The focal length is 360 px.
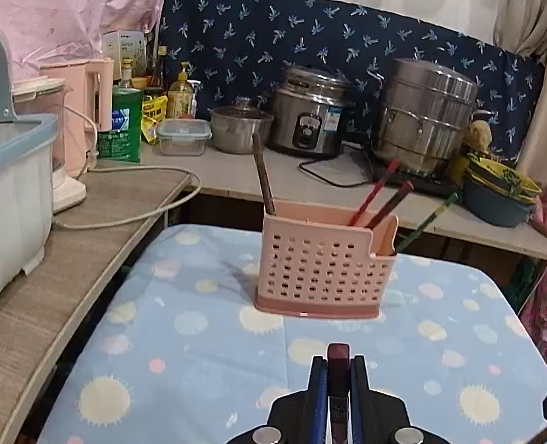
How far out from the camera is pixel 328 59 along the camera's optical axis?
1.184 meters

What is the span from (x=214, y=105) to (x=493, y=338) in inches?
49.00

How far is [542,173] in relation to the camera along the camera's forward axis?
108.8 cm

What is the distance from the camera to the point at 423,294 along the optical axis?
579 millimetres

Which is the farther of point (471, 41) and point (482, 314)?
point (471, 41)

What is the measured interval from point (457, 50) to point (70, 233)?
4.274 ft

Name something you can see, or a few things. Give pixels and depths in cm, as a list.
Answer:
- tablecloth [173,373]: 38.1 cm

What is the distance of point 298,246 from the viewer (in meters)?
0.455

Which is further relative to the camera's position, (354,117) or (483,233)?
(354,117)

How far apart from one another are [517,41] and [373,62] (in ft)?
1.976

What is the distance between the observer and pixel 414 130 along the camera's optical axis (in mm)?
903

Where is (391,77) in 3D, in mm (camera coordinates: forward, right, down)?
(930, 314, -420)

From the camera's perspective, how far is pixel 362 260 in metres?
0.464

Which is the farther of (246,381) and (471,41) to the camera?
(471,41)

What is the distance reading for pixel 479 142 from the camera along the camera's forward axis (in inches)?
39.53

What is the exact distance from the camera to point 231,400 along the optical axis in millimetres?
358

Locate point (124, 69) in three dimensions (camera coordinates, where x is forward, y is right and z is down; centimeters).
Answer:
(92.5, -44.6, -45.0)

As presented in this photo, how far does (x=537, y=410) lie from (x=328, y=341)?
1.049 ft
